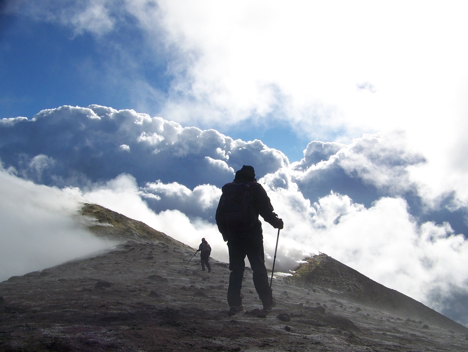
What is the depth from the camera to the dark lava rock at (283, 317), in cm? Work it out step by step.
Opposite edges: (276, 316), (290, 319)
Physical size across the line of sight ≈ 24.0 cm
Size in the image = √((290 − 276)² + (319 − 316)²) = 14 px
Focal length ≈ 330 px
Depth = focal length × physical size / size in the image = 330 × 24.0 / 14 = 565.7 cm
